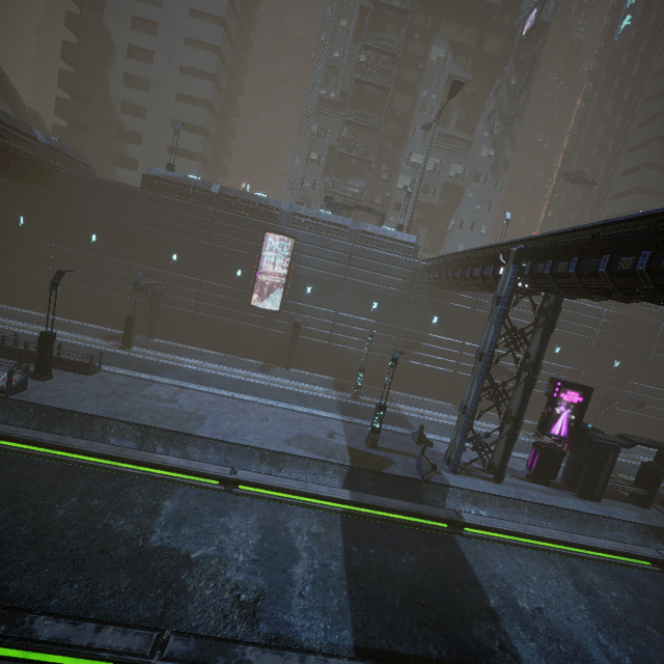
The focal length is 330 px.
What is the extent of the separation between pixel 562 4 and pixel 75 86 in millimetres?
82110

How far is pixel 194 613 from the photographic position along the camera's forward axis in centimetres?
875

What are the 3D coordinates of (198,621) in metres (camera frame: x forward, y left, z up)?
(8.58, 3.44, -7.49)

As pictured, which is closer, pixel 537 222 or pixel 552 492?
pixel 552 492

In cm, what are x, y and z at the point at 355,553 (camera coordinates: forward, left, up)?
(1207, -85, -805)

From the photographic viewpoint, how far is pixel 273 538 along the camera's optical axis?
11.8 metres

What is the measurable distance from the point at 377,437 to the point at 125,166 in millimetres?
43356

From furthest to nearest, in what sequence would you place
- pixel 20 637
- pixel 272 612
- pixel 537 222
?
pixel 537 222 → pixel 272 612 → pixel 20 637

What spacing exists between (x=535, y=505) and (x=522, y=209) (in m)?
67.2

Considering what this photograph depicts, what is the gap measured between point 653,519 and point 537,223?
212ft

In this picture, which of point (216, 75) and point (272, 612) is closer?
point (272, 612)

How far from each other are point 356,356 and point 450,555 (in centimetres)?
1838

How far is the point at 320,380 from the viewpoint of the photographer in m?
28.6

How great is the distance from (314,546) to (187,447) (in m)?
7.13

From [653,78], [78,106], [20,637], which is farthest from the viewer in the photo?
[653,78]

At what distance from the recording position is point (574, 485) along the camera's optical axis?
62.2 ft

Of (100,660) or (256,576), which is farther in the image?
(256,576)

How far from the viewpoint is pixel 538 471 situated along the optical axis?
61.1ft

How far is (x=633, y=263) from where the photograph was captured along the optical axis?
1012 centimetres

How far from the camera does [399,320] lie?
98.4ft

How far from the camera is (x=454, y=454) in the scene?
17578 mm

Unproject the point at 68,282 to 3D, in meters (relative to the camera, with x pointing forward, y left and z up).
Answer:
(27.95, 22.14, 4.15)

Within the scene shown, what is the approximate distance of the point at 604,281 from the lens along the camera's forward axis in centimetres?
1122
